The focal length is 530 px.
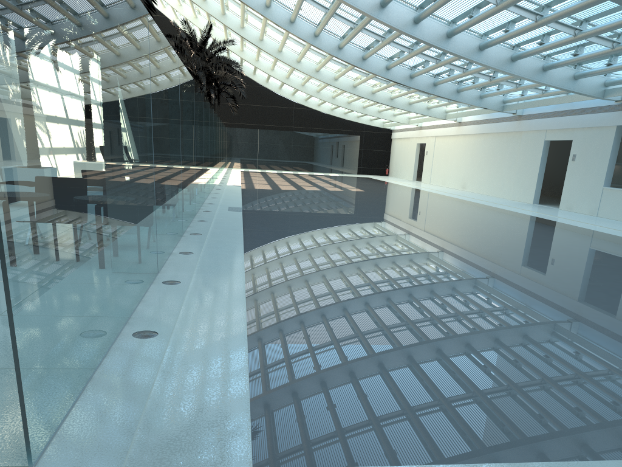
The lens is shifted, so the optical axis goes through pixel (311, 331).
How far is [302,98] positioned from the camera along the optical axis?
1432 inches

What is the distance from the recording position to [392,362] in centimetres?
399

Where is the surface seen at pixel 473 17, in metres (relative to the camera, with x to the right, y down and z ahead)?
(3.76, -7.26, 12.24)

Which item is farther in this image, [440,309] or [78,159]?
[440,309]

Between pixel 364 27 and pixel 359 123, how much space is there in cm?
2293

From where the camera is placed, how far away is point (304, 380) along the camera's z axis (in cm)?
360

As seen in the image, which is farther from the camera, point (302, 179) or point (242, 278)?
point (302, 179)

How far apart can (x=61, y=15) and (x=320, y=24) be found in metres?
17.1

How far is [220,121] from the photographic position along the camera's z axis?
2552 centimetres

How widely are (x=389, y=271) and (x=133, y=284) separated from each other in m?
3.61

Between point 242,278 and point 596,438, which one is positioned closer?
point 596,438

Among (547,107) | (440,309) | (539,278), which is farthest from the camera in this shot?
(547,107)

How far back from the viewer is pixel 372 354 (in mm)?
4129

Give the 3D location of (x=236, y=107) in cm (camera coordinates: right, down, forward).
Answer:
(-513, -1548, 3649)

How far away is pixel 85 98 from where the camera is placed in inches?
124

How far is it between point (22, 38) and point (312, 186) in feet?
71.0

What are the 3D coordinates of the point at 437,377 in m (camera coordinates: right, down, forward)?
(0.90, 0.32, 3.77)

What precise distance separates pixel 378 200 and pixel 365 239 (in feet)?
29.8

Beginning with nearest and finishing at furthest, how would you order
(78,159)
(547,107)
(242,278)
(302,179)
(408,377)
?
1. (78,159)
2. (408,377)
3. (242,278)
4. (547,107)
5. (302,179)

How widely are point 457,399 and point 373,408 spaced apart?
602 millimetres

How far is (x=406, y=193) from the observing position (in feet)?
73.5

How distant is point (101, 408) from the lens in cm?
298

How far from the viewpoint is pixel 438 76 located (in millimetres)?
19911
